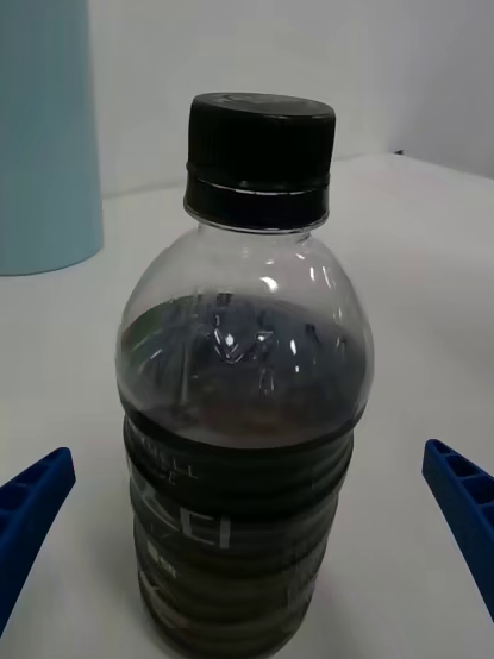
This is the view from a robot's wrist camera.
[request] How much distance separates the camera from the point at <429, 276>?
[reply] 45.2 cm
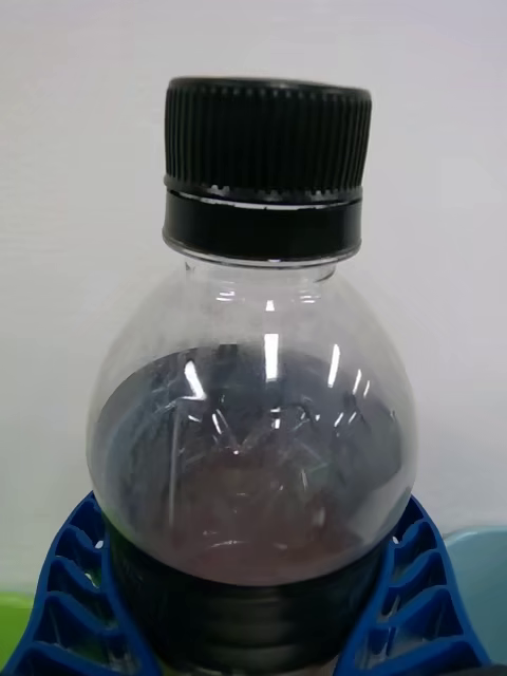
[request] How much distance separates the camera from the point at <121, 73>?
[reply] 18.3 cm
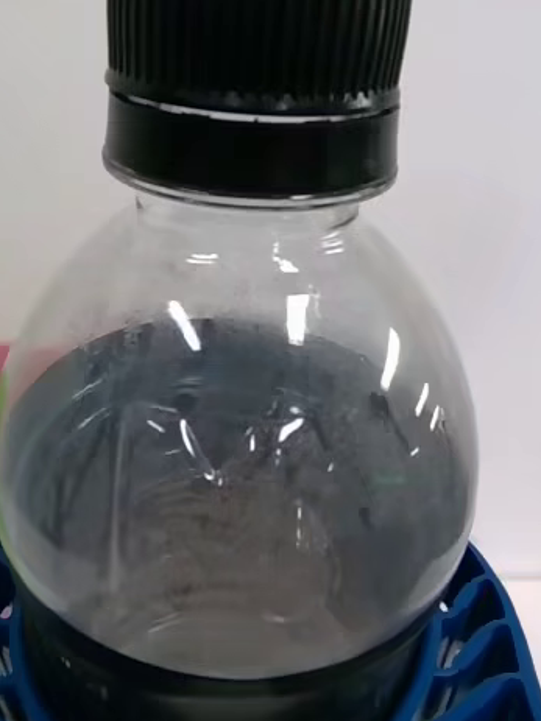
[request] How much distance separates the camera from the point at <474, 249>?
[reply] 56.9 cm
